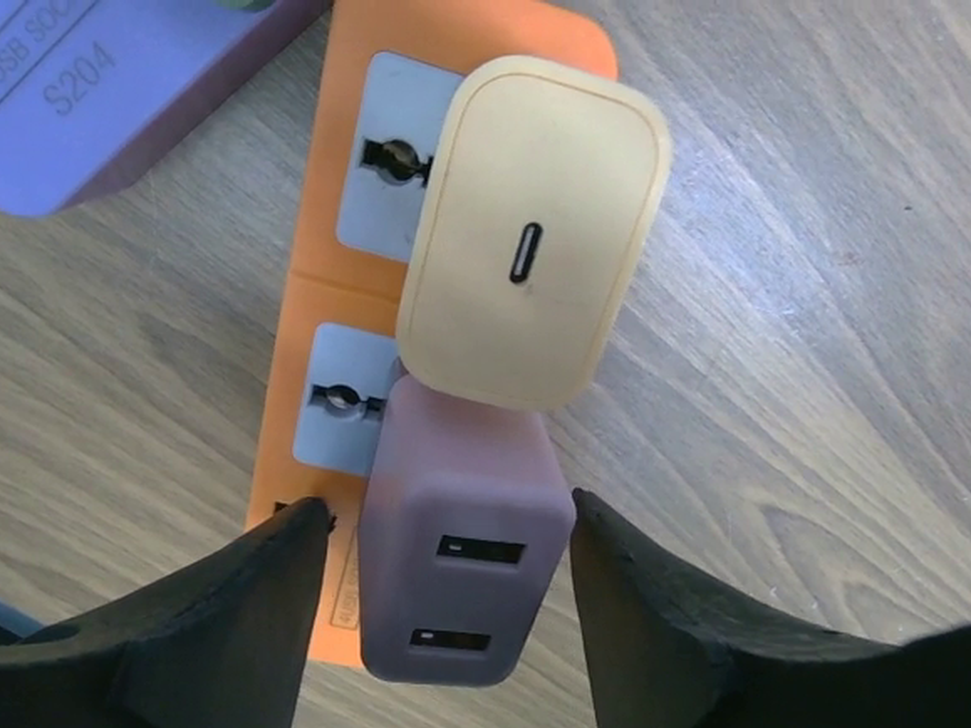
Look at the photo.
> To shift the view from the orange power strip at (339, 284) toward the purple power strip at (62, 96), should the camera pan right or left?
left
> A tray lid slides in from the camera's right side. Which is hidden last: the orange power strip at (339, 284) or the purple power strip at (62, 96)?
the purple power strip
> If a horizontal line swept down the image from its top edge, which would it touch first, the orange power strip at (339, 284) or the purple power strip at (62, 96)?
the purple power strip
> Printing this photo line by line beginning at the top, would the purple power strip at (62, 96) start printing later than the orange power strip at (339, 284)?
no
